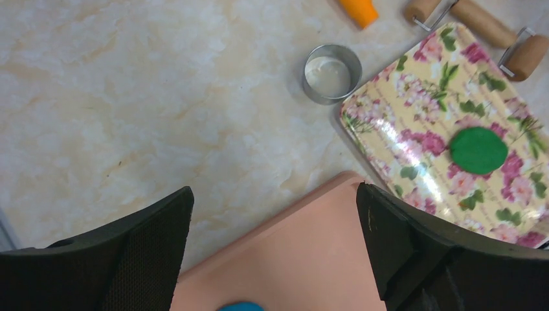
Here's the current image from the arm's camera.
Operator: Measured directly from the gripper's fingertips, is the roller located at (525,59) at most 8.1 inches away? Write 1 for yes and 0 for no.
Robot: 0
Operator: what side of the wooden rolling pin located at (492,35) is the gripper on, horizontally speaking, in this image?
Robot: left
